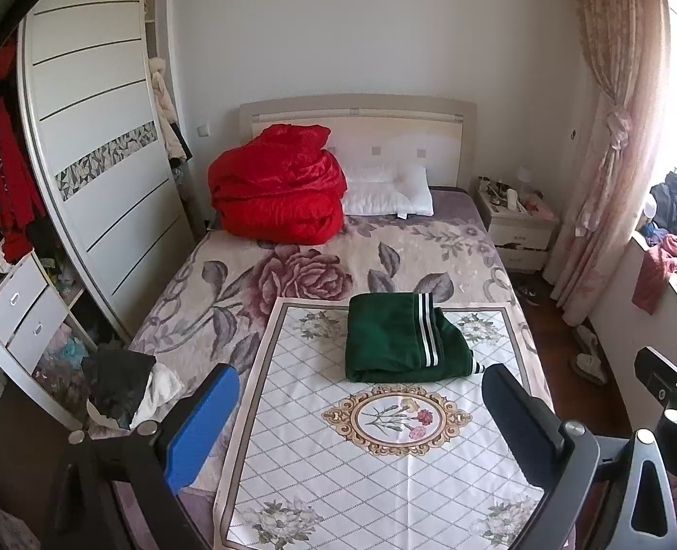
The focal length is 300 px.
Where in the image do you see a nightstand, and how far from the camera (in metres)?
(518, 222), 1.406 metres

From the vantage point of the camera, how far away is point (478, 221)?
1.332m

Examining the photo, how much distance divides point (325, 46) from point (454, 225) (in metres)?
1.181

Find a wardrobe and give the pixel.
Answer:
(97, 159)

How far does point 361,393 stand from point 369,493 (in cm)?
27.3

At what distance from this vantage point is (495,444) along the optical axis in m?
0.566

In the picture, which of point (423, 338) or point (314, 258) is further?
point (314, 258)

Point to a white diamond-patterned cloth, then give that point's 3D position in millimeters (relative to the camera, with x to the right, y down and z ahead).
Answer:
(386, 472), at (101, 449, 560)

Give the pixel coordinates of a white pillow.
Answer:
(388, 190)

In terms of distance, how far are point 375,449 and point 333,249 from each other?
797mm

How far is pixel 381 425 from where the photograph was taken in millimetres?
658

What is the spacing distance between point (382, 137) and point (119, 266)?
157.4 centimetres

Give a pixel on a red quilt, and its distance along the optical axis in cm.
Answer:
(280, 198), 114.7 cm

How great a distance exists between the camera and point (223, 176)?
3.904ft

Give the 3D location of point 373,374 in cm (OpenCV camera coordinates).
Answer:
(9.0, 26.2, 75.1)

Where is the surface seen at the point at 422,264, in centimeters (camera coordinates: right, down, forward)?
(32.2, -3.9, 111.1)

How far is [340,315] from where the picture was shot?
3.096 feet

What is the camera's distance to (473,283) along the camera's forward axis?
1015 millimetres

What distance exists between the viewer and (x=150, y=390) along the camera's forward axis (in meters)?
0.670

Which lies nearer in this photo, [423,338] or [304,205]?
[423,338]

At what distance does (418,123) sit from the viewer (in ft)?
4.597
